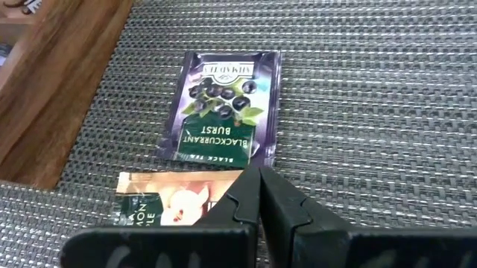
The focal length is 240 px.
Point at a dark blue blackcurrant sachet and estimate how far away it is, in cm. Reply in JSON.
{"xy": [220, 125], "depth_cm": 13.7}
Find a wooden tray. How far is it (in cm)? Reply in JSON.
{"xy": [63, 39], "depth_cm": 14.2}
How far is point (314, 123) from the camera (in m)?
0.131
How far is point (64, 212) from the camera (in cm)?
13.4
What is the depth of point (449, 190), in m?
0.108
